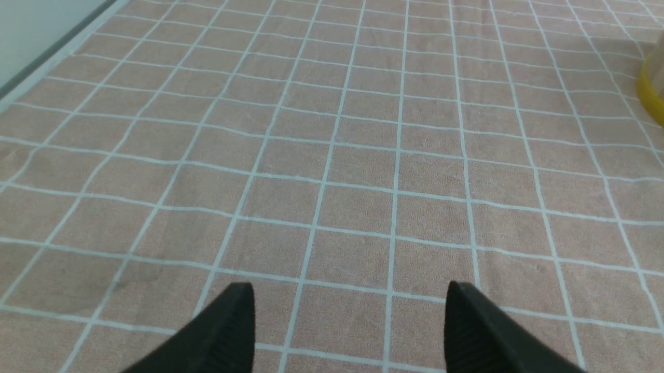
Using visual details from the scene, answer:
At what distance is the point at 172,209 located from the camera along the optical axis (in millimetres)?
281

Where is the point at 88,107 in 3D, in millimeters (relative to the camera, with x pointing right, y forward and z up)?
(-182, 348, 63)

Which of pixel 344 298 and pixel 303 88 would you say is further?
pixel 303 88

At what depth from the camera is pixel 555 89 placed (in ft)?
1.376

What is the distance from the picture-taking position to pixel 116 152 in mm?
314

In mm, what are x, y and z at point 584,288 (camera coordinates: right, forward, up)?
(140, 264, -54)

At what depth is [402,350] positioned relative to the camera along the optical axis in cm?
22.8

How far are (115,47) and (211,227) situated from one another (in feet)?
0.773

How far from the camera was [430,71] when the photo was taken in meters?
0.424

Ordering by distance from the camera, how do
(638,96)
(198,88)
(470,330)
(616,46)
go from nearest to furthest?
1. (470,330)
2. (198,88)
3. (638,96)
4. (616,46)

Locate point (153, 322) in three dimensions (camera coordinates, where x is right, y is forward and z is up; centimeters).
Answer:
(-8.8, 22.8, -6.3)

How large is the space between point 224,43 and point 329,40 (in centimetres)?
9.9

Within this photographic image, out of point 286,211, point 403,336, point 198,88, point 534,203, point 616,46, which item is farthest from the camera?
point 616,46

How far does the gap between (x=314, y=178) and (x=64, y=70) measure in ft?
0.769

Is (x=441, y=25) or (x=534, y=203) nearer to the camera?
(x=534, y=203)

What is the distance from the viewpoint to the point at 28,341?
0.710ft

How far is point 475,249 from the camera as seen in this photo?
0.911 feet

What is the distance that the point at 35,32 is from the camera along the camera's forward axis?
400 millimetres

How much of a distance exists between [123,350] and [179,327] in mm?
26

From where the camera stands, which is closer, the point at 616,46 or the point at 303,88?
the point at 303,88

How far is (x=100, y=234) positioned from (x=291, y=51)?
0.802 feet

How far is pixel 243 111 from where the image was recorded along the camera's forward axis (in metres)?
0.358

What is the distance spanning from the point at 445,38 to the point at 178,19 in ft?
0.868
